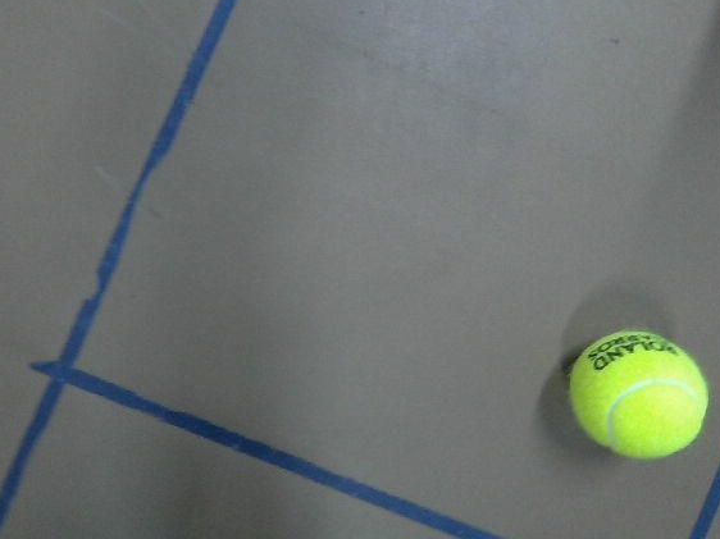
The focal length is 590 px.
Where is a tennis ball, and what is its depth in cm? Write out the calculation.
Location: (638, 391)
Edges: (638, 330), (638, 457)
Apparent size = 457 − 330 = 127 px
Actual size ≈ 6.8 cm
Depth = focal length × actual size ÷ apparent size = 590 × 6.8 ÷ 127 = 31.6 cm
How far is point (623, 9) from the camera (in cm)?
36.5
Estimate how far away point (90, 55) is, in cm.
34.9
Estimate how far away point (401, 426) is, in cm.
36.2
